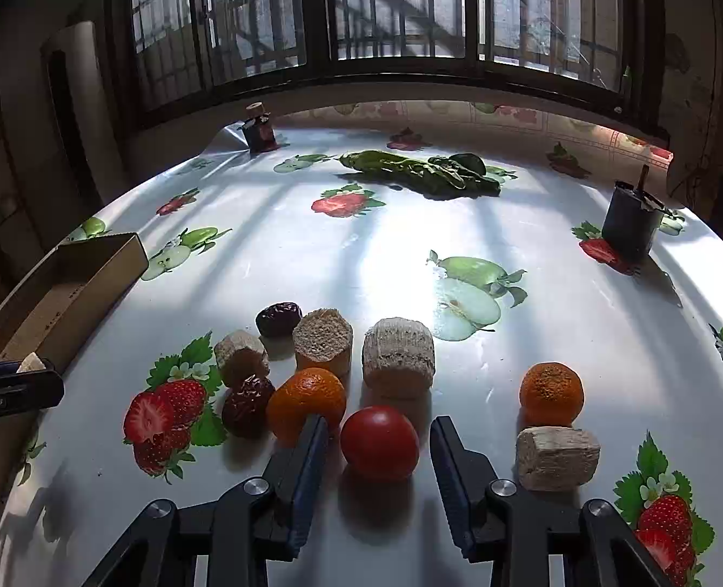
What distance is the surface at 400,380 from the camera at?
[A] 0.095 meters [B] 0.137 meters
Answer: B
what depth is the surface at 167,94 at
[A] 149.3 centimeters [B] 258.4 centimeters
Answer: A
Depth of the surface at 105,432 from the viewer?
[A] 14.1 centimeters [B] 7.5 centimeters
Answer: A
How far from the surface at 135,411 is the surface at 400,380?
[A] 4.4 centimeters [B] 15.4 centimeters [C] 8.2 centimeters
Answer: B
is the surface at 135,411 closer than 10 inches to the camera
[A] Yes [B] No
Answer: A
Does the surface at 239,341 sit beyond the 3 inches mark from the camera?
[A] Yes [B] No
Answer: A
